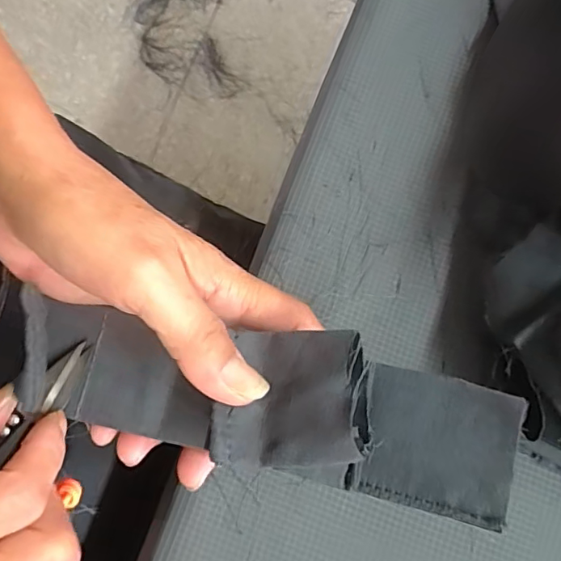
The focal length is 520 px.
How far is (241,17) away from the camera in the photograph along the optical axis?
4.054 feet

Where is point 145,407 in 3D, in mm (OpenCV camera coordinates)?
(-52, 49, 200)

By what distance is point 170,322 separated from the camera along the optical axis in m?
0.161

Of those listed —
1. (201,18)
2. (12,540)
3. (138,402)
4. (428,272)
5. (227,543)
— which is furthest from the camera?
(201,18)

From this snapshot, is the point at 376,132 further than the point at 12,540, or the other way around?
the point at 376,132

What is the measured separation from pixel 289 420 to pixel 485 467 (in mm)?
65

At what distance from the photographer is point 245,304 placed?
0.192 meters

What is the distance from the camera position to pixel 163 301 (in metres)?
0.160

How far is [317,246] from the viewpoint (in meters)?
0.286

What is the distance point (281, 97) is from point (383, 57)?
3.055 feet

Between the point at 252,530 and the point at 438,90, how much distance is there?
262mm

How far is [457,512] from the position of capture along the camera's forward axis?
0.168 meters

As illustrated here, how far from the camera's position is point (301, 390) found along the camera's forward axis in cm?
16.6

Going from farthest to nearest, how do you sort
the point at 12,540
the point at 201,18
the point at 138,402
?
the point at 201,18
the point at 138,402
the point at 12,540

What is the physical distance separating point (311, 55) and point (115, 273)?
1.198 m

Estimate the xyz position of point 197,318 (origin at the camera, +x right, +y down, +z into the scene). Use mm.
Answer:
(-26, 12, 163)

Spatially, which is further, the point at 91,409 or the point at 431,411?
the point at 91,409

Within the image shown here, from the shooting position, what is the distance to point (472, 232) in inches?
11.40

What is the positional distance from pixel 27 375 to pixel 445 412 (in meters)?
0.142

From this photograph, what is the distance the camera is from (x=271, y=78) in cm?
120.8

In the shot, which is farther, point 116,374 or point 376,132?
point 376,132

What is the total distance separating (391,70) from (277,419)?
225 mm

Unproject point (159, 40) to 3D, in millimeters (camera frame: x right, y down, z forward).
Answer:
(-281, -557, 1218)
